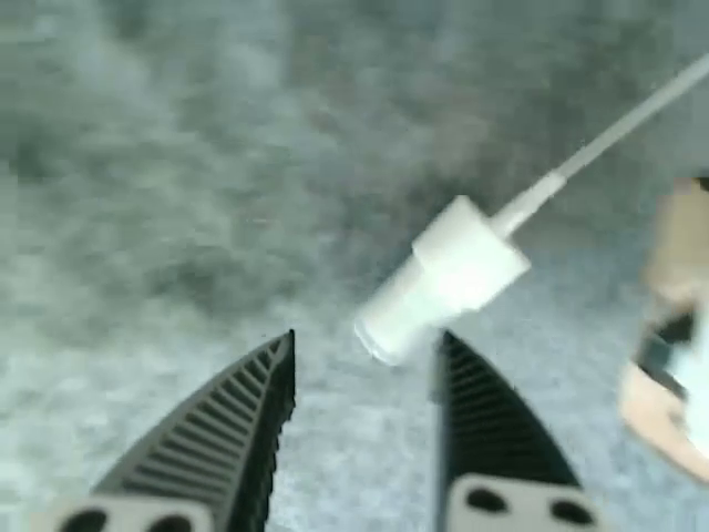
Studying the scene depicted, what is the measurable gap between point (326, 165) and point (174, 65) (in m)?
0.04

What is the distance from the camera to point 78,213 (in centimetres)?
12.2

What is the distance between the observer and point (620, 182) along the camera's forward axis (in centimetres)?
13.7

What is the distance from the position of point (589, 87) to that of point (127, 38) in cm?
10.6

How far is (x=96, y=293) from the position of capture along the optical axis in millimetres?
132

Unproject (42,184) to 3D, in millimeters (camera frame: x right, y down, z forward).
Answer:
(-73, -20, 118)

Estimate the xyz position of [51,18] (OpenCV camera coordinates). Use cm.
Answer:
(-6.3, -5.2, 10.4)

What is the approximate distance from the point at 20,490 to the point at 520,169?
177 mm

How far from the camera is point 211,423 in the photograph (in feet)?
0.31

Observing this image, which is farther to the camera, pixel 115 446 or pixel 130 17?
pixel 115 446

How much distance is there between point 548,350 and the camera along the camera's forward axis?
158mm

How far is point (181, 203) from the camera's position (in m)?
0.12

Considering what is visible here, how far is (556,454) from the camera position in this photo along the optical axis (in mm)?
85

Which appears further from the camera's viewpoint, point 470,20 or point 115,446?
point 115,446

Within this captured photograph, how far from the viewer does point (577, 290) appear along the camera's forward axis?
0.489 ft

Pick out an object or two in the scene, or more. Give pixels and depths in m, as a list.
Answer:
- grey tabletop (165, 167): 0.118 m

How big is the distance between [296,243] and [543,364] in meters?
0.09
